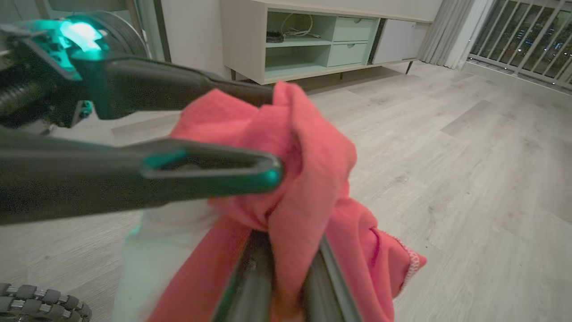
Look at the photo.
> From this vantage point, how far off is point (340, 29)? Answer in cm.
143 centimeters
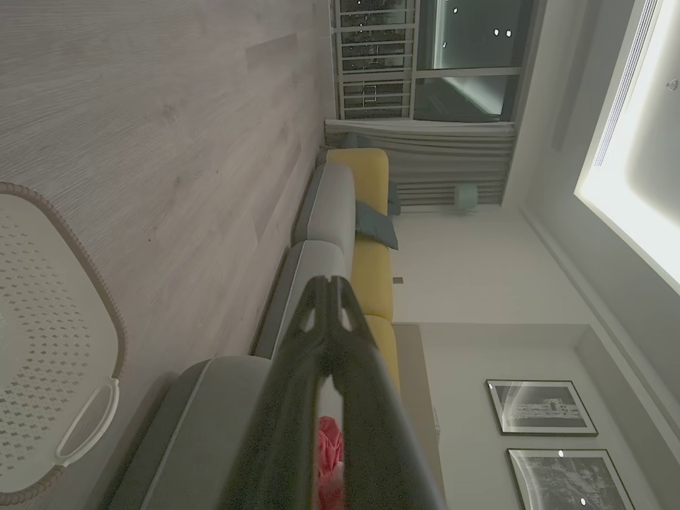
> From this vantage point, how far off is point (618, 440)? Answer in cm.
247 centimeters
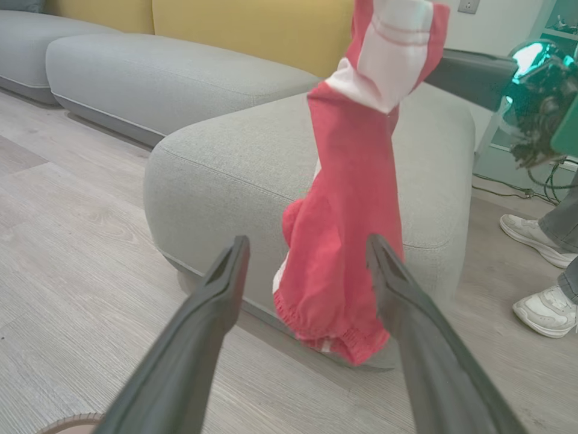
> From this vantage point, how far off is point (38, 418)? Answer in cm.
48 centimeters
